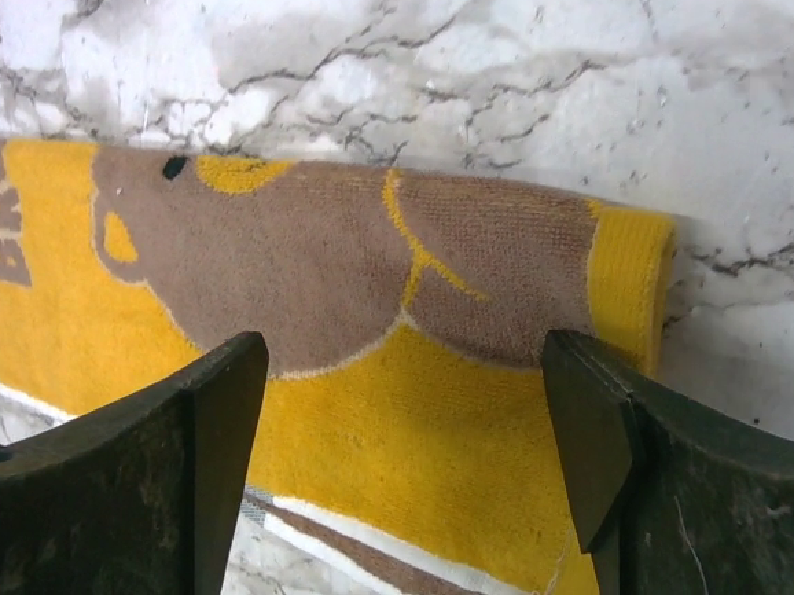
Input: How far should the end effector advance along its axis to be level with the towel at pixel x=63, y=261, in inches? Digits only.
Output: 3.3
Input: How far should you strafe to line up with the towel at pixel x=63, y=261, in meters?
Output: left 0.151
